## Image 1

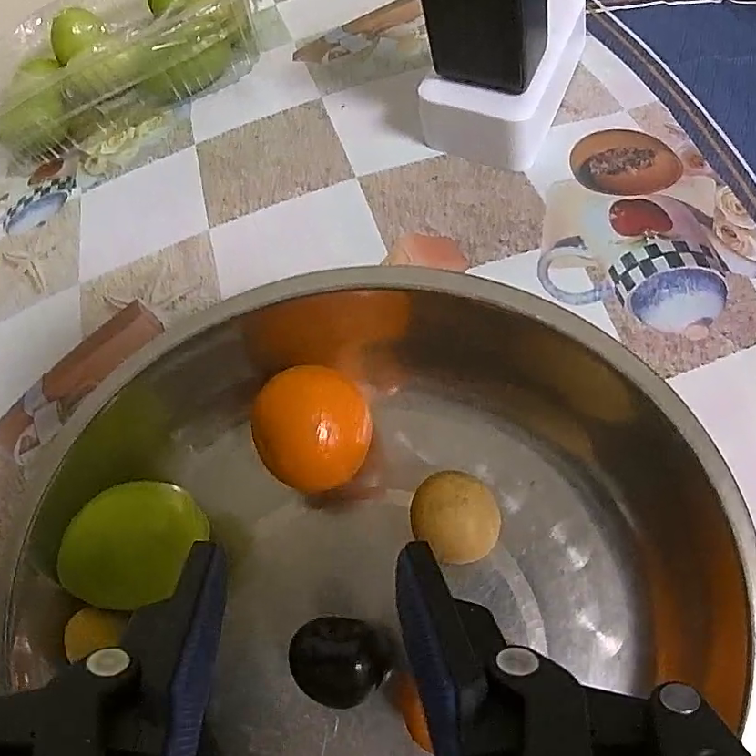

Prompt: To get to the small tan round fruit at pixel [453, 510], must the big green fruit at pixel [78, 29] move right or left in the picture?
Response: Right

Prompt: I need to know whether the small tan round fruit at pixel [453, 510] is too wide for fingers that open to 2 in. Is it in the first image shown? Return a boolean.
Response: False

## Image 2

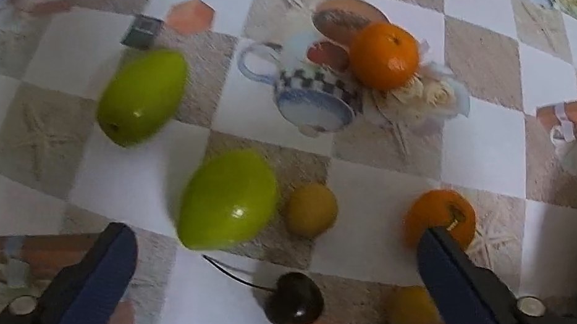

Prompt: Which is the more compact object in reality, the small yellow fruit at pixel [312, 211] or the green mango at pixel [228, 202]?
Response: The small yellow fruit

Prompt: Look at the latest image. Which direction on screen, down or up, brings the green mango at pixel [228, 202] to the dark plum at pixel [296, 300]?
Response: Down

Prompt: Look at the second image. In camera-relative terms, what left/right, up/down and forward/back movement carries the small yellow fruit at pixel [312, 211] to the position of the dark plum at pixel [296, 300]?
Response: 0.3 in left, 1.5 in down and 0.6 in back

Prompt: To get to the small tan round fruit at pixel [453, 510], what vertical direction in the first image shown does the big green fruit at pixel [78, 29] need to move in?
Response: Down

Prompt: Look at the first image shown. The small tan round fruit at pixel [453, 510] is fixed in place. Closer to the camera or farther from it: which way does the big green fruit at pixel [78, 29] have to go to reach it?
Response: Closer

